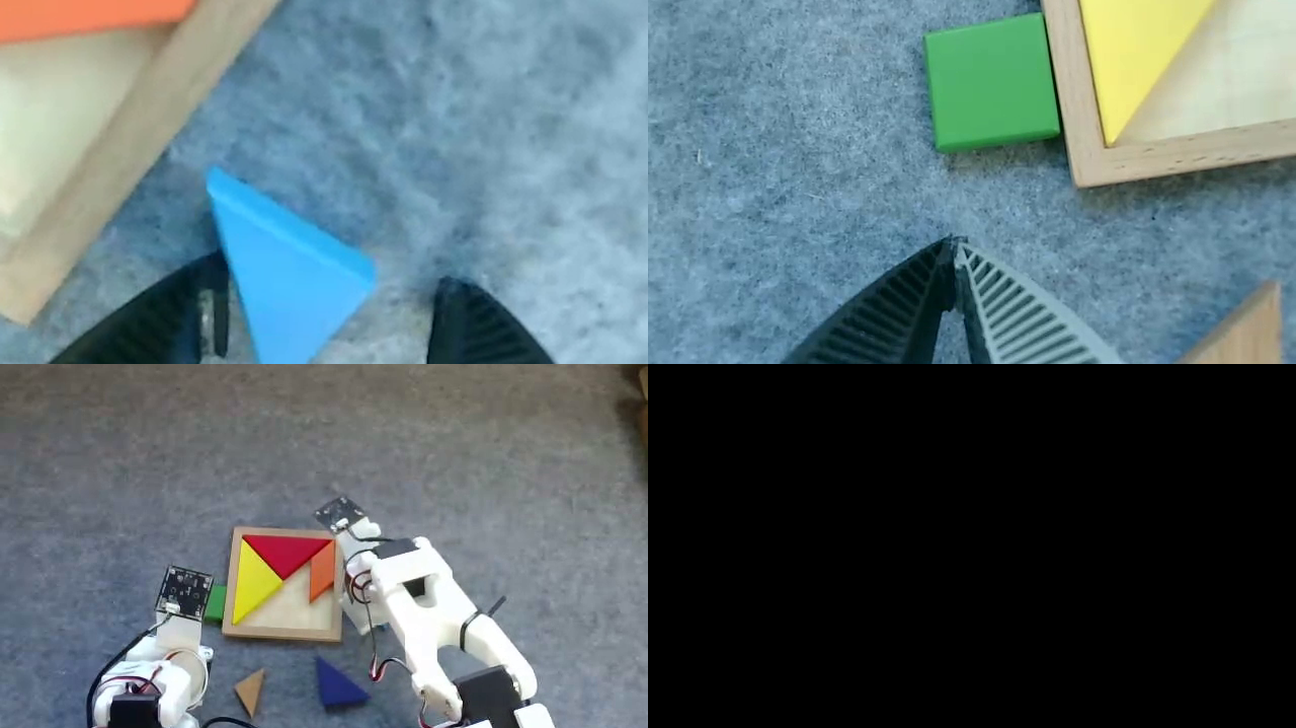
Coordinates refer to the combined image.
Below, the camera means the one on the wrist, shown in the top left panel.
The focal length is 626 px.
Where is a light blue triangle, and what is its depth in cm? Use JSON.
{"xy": [289, 278], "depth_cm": 10.3}
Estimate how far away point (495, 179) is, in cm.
10.6
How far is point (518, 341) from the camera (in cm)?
9.5
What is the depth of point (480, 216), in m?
0.108
